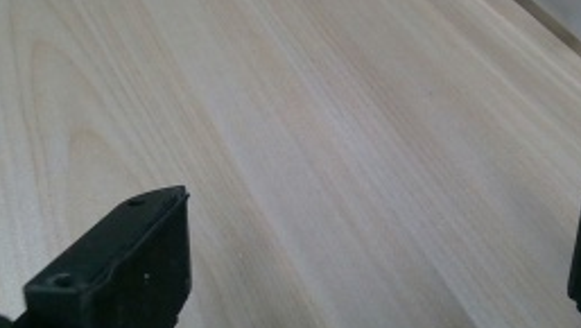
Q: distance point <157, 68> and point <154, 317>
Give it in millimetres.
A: 107 mm
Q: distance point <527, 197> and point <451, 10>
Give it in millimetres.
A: 80 mm
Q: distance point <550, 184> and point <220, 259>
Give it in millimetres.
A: 98 mm
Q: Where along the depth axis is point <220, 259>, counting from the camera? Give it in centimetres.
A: 13.3 cm
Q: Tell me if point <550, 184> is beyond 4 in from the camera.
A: yes
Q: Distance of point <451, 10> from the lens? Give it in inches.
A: 7.1 in
